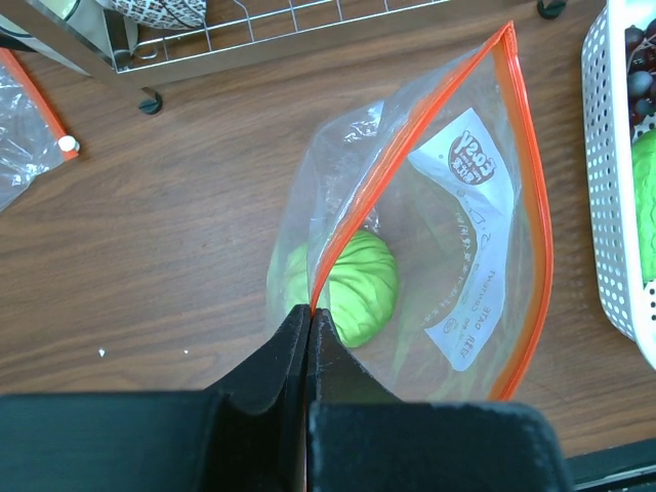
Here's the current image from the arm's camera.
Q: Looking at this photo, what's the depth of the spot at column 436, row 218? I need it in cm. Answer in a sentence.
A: Measured from the camera, the spot at column 436, row 218 is 37.0 centimeters away.
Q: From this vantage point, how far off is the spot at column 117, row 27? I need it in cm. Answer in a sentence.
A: Along the camera's viewing axis, the spot at column 117, row 27 is 32.7 centimeters out.
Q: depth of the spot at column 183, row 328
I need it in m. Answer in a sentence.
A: Seen from the camera, the spot at column 183, row 328 lies at a depth of 0.392 meters.
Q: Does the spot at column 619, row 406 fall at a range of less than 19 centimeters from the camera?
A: No
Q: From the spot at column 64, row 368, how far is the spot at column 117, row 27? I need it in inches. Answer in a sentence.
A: The spot at column 64, row 368 and the spot at column 117, row 27 are 12.9 inches apart.
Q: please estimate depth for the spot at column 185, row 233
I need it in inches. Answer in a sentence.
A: In camera coordinates, the spot at column 185, row 233 has a depth of 15.4 inches.
